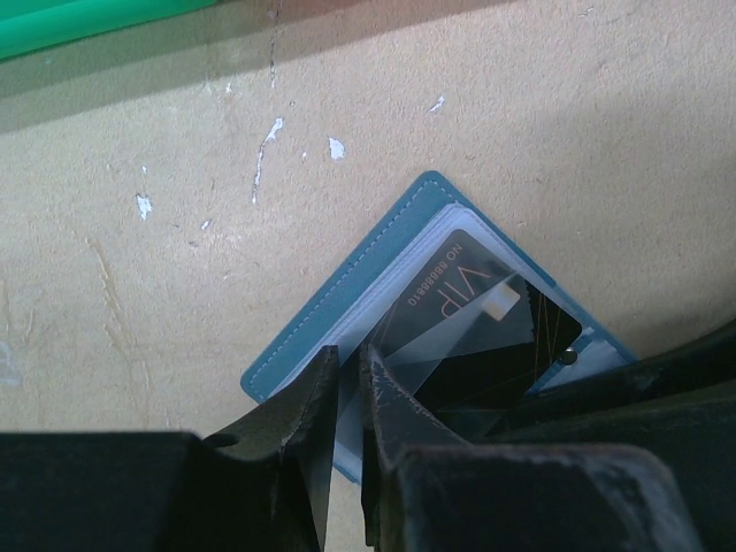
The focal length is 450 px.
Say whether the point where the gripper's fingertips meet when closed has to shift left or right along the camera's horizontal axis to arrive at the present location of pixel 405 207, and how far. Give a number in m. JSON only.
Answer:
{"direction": "right", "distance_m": 0.019}

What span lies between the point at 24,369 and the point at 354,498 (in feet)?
0.445

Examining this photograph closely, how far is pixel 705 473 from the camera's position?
0.089 meters

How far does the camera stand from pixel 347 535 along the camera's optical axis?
0.174m

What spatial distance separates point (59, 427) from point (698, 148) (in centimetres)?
25.3

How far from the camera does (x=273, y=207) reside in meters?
0.156

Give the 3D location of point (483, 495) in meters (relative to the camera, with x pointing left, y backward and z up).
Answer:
(-0.008, -0.030, -0.015)

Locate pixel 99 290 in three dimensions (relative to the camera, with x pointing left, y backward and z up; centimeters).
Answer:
(10.1, -16.3, -0.4)

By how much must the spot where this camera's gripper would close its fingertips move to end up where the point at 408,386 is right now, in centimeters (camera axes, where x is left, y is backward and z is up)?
(-2.1, -1.0, -1.3)

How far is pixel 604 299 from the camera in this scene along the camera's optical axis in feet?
0.513

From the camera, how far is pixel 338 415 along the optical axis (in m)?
0.163

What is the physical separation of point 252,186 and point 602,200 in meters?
0.120

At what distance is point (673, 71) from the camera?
0.144m

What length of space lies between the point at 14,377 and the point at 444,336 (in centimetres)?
16.4

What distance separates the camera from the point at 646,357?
0.159 metres

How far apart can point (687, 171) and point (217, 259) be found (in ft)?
0.538

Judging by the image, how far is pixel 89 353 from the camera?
167mm

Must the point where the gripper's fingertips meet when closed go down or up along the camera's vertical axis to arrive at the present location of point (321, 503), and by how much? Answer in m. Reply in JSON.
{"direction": "down", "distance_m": 0.022}

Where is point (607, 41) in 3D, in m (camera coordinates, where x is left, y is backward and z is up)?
(-0.076, -0.144, 0.077)

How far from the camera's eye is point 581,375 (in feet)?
0.507

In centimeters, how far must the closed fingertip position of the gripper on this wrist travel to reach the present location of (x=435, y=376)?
3.2

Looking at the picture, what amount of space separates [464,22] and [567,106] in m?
0.044
